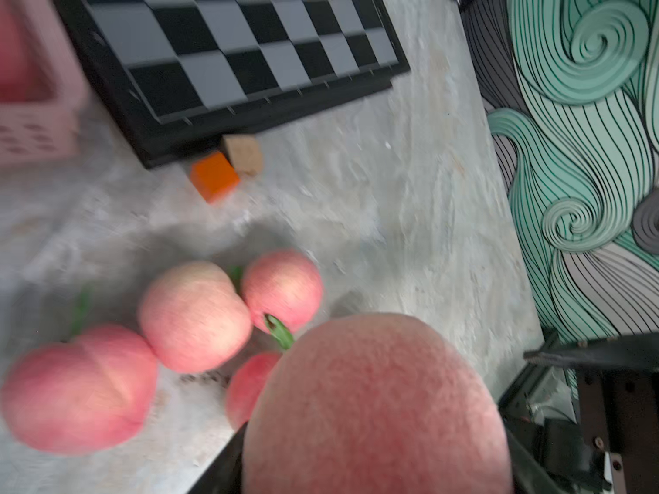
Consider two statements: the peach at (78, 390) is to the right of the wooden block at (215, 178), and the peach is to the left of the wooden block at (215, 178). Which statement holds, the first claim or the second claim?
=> the second claim
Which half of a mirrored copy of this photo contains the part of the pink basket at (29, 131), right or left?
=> right
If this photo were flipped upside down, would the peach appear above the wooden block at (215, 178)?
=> yes
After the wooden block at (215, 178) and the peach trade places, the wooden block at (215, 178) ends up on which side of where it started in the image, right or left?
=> left
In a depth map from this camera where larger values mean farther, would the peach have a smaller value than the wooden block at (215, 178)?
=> yes
